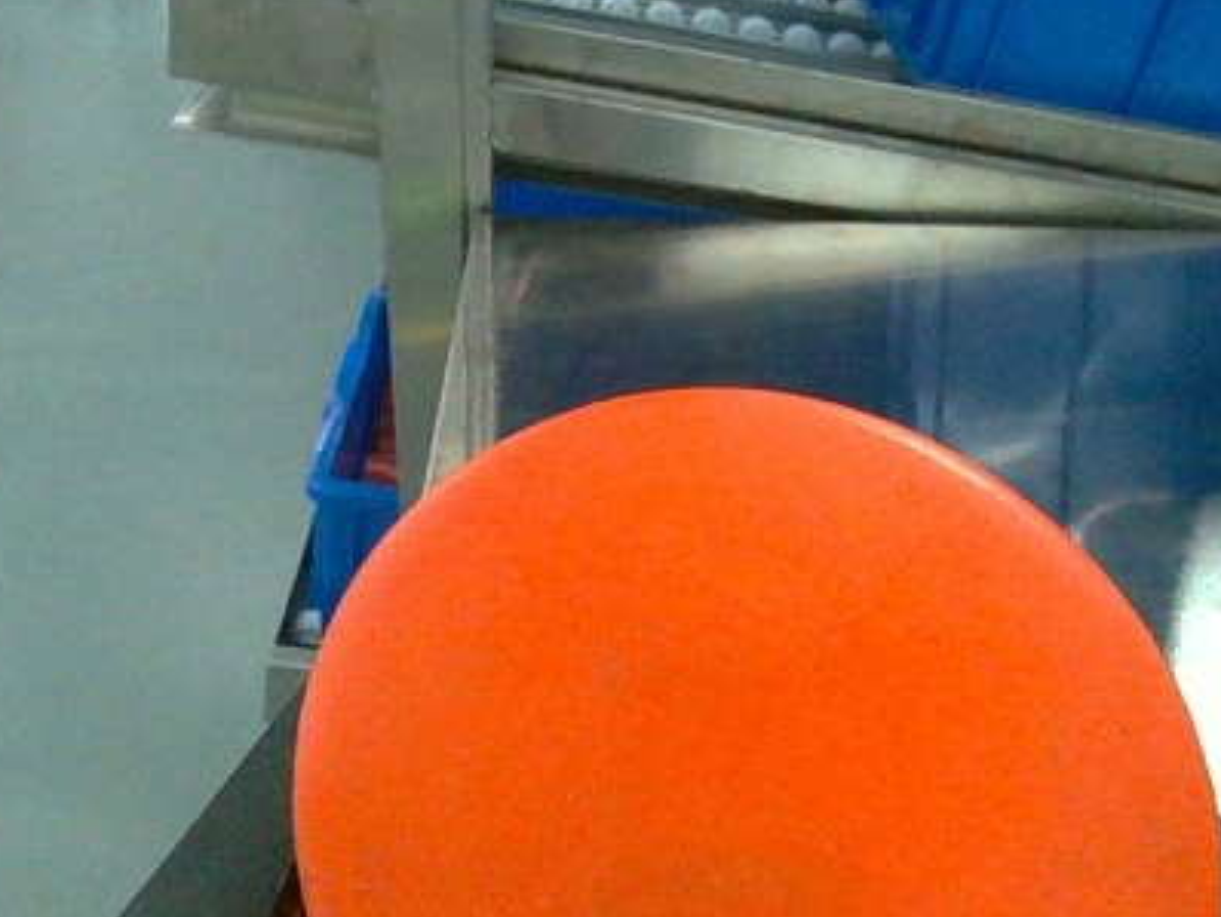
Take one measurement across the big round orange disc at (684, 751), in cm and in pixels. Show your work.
True span ≈ 4.8 cm
Opposite edges: (299, 751), (1197, 751)
Apparent span = 1197 - 299 = 898 px
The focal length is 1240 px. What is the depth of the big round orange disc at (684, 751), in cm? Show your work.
Distance = focal length * true span / apparent span = 1240 * 4.8 / 898 = 6.6 cm
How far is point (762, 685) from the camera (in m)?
0.063
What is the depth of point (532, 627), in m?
0.065
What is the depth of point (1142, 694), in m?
0.065
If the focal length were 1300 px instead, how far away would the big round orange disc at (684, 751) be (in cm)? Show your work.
Distance = focal length * true span / apparent span = 1300 * 4.8 / 898 = 6.9 cm
